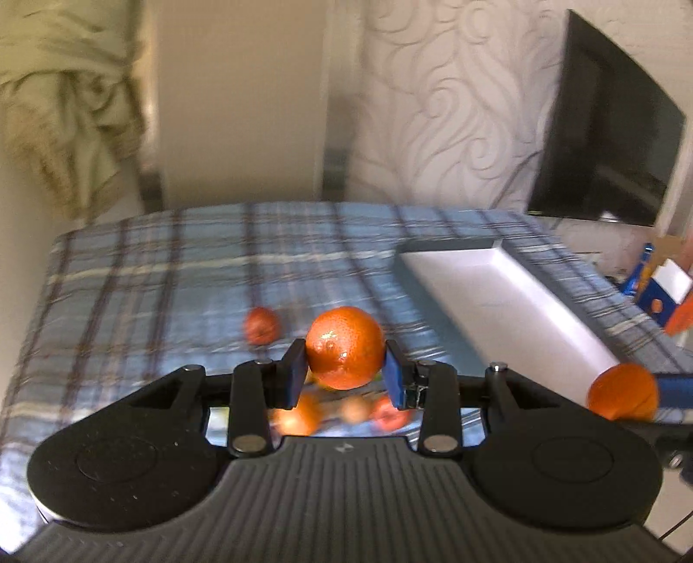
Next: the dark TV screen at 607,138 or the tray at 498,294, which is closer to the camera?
The tray, by the look of it.
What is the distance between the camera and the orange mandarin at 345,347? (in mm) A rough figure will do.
125 millimetres, roughly.
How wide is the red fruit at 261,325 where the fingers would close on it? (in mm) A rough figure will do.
roughly 36 millimetres
